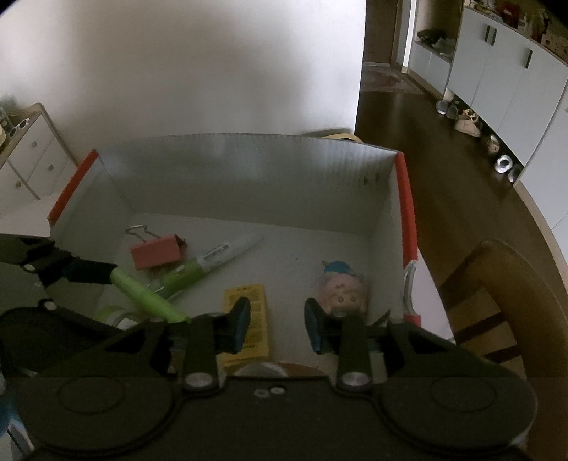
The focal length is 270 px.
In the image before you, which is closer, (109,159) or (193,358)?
(193,358)

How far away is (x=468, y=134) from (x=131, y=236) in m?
2.149

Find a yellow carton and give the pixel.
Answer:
[249, 319]

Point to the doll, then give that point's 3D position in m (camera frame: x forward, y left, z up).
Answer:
(343, 289), at (0.190, -0.047, -0.036)

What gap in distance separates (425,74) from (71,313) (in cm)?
265.8

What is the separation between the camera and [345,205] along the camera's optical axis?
0.695 ft

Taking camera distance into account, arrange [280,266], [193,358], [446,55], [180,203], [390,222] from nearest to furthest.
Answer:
[193,358] < [390,222] < [280,266] < [180,203] < [446,55]

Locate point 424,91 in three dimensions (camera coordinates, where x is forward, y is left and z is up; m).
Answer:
(1.809, -1.290, 1.331)

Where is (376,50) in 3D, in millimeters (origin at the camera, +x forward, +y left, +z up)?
(1944, -943, 1861)

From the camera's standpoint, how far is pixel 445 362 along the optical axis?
0.200 ft

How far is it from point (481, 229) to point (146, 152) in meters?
1.435

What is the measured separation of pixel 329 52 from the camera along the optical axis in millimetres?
748

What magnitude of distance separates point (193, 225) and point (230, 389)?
0.228m

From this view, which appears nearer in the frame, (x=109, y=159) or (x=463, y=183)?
(x=109, y=159)

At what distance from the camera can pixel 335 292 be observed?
19.1 centimetres

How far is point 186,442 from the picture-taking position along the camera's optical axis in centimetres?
3.9

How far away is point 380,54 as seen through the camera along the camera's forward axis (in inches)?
77.93

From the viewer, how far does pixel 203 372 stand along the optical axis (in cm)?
6.4

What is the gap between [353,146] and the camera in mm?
165
